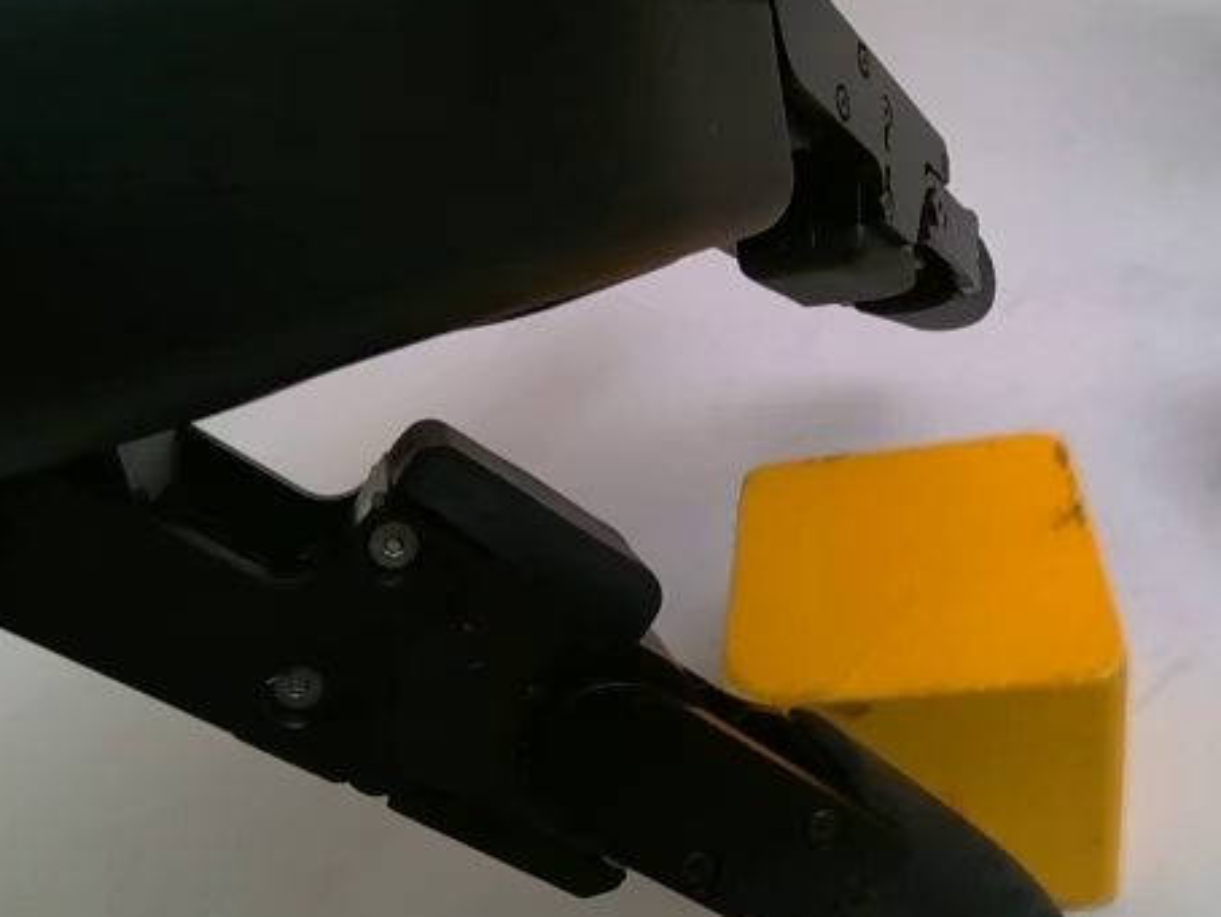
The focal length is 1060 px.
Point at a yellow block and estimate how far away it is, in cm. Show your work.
Position in the image: (923, 595)
Edge pixels: (730, 670), (1122, 670)
Size in pixels = 1122 - 730 = 392 px
Physical size ~ 4.6 cm
Depth = focal length * physical size / size in pixels = 1060 * 4.6 / 392 = 12.4 cm
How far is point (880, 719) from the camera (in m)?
0.125
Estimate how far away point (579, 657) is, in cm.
8.6
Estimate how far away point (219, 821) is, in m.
0.199
